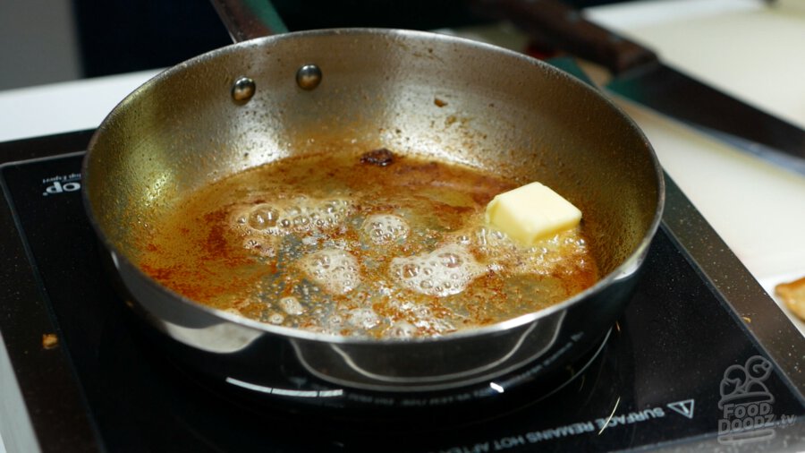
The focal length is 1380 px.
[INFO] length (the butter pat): 39 mm
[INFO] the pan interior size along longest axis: 239 mm
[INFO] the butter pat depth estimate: 559 mm
